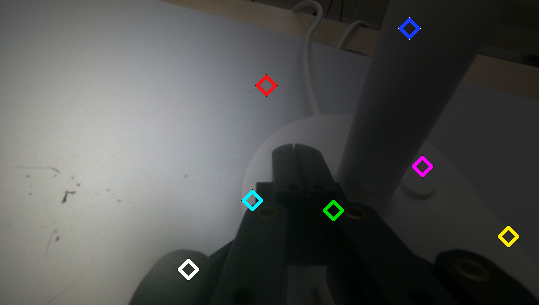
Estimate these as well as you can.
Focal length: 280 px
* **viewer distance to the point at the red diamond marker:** 22 centimeters
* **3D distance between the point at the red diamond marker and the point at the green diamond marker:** 16 centimeters
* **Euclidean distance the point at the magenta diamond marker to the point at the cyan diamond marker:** 8 centimeters
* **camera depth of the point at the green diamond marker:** 7 centimeters
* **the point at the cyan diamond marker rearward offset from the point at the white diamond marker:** 4 centimeters
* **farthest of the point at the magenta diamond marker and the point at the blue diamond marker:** the point at the magenta diamond marker
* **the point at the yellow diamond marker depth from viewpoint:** 10 centimeters
